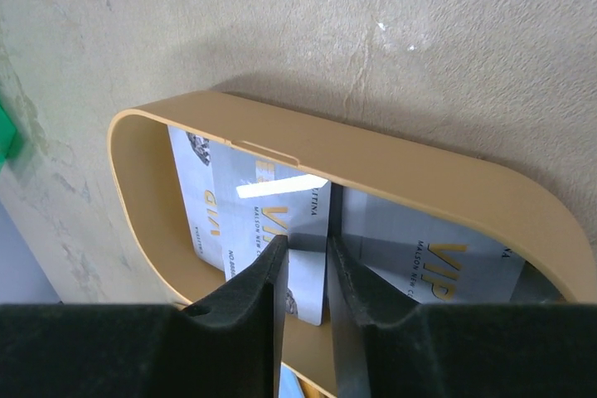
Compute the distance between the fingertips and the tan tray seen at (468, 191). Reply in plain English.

0.075 metres from the fingertips.

